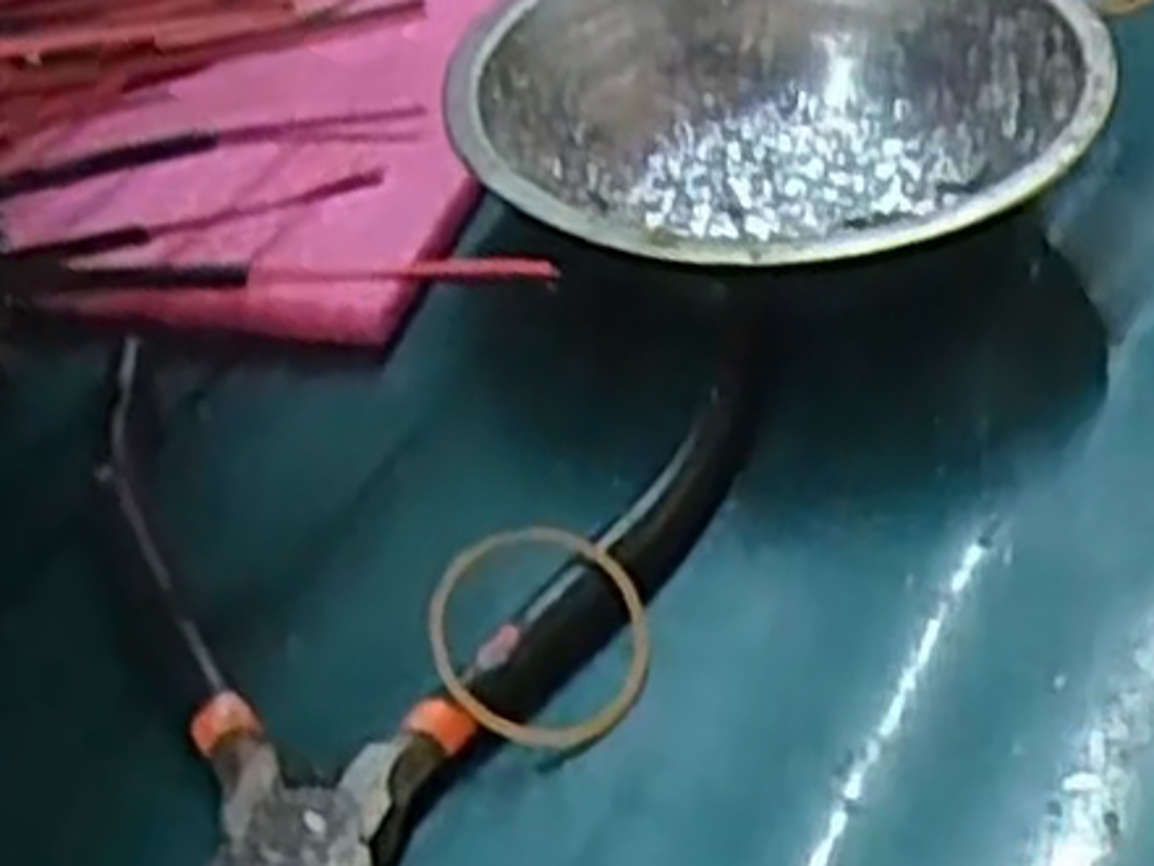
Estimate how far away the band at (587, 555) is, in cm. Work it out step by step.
Opposite edges: (538, 525), (538, 750)
True span ≈ 3.5 cm
Apparent span = 750 - 525 = 225 px
Focal length ≈ 1910 px
Depth = focal length * true span / apparent span = 1910 * 3.5 / 225 = 29.7 cm
